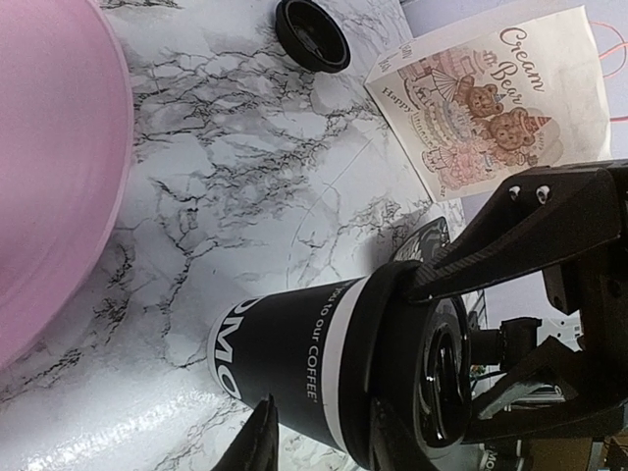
Q: Need the closer of the surface at (558, 83) and the surface at (550, 288) to the camera.
A: The surface at (550, 288)
Q: Distance of the surface at (298, 271) from camera < 40 cm? Return a boolean.
A: True
Q: Which has the larger distance to the camera, the surface at (307, 380) or the surface at (458, 80)?
A: The surface at (458, 80)
Q: Estimate depth: the surface at (107, 287).
A: 13.4 cm
Q: I want to know how far the surface at (107, 287) is from the surface at (458, 80).
A: 37.6 cm
Q: In this picture, how far from the camera is the surface at (111, 123)?
A: 12.5 cm
Q: Estimate how far the surface at (298, 271) lies from the surface at (111, 123) in the physical scene.
A: 15.7 cm
